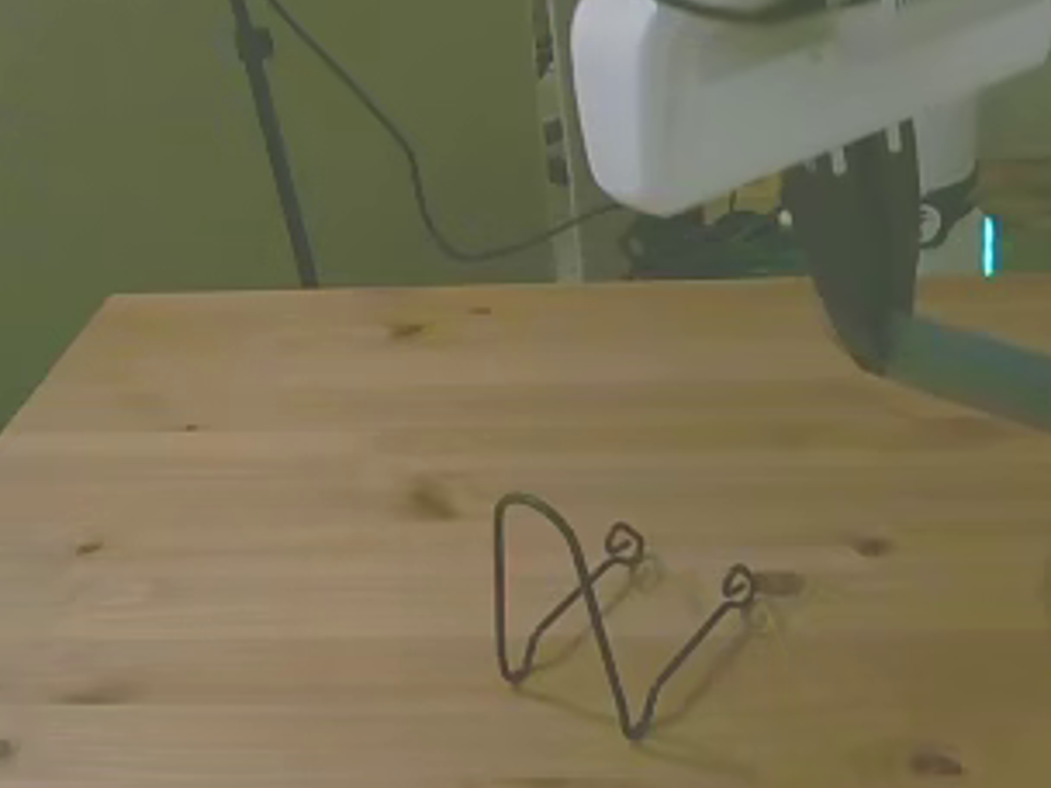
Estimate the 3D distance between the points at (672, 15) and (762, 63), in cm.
4.3
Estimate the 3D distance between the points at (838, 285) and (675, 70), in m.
0.122
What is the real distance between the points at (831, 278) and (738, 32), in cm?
11.2
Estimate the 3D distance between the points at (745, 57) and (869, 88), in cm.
5.7
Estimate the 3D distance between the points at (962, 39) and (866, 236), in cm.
8.1
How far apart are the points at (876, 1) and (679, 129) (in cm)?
9.4
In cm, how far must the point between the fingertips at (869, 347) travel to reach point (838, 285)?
3.5
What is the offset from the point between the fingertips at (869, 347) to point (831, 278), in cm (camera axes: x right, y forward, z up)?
-1.7, -2.0, 2.6
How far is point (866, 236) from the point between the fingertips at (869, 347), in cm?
5.2
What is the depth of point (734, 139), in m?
0.457
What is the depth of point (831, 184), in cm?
49.5
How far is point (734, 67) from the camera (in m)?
0.450
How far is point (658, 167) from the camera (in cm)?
44.1
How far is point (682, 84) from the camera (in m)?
0.439
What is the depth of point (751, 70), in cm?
45.4
